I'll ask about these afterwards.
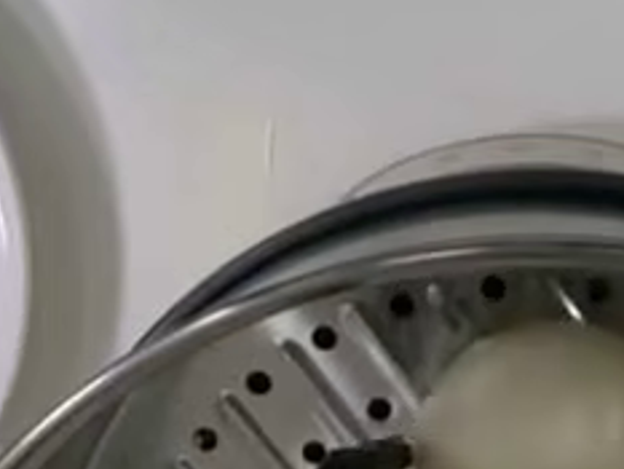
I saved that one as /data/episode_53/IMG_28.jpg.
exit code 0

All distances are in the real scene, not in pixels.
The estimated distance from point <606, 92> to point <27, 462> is 25.9 centimeters.
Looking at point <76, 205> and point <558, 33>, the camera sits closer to point <558, 33>.
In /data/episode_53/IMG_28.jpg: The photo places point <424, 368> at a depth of 24.0 centimeters.
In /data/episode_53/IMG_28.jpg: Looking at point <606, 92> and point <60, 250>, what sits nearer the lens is point <606, 92>.
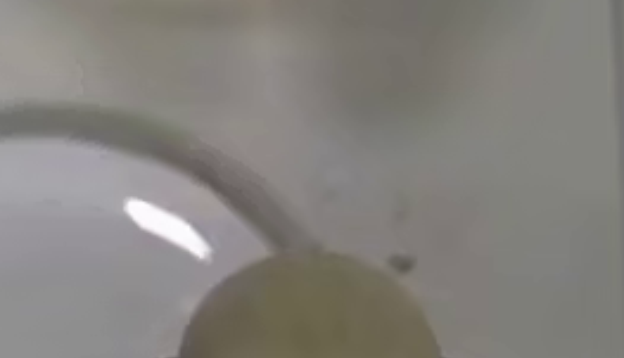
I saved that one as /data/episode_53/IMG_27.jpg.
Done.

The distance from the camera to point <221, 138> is 41.5 centimeters.
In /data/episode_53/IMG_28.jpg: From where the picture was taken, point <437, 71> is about 36.1 centimeters away.
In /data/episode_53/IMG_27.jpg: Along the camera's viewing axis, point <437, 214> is 44.0 centimeters out.
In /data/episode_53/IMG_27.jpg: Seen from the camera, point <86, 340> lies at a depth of 38.5 centimeters.
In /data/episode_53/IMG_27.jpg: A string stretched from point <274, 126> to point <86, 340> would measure 14.9 centimeters.
